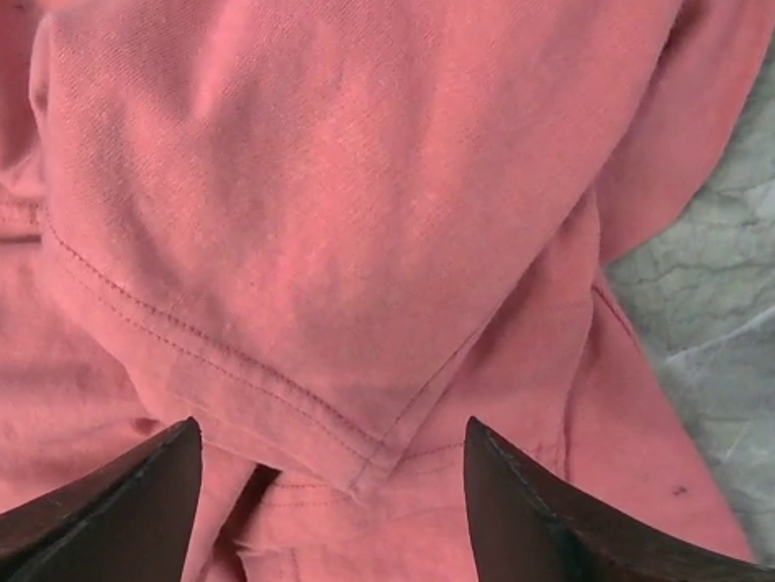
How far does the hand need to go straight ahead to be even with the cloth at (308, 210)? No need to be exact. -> 0.04 metres
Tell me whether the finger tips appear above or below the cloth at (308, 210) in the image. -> below
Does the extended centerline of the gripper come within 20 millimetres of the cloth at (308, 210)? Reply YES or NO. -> NO
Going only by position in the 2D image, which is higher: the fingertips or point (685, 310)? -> point (685, 310)
